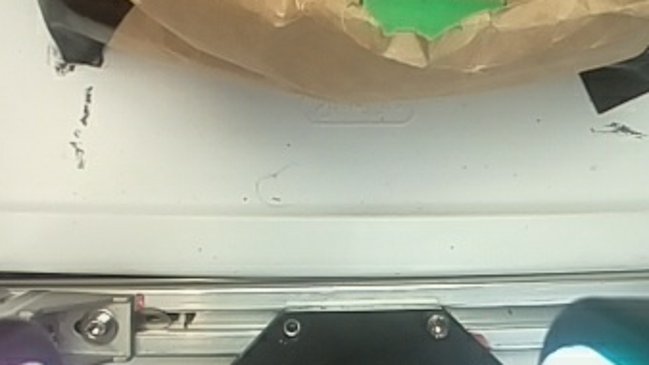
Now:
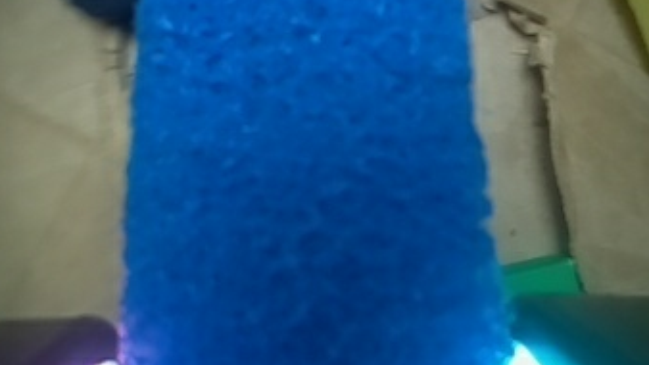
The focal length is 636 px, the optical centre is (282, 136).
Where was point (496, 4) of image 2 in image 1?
out of view
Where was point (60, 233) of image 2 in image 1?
out of view
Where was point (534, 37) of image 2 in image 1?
out of view
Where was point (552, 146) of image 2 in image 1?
out of view
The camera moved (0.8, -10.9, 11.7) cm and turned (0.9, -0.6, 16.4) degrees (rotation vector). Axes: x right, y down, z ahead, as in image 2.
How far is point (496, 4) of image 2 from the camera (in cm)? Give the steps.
Same point in image 1: out of view, so can't triangulate
Estimated depth: about 16.4 cm
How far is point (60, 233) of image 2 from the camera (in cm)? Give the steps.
Same point in image 1: out of view, so can't triangulate
Estimated depth: about 16.8 cm
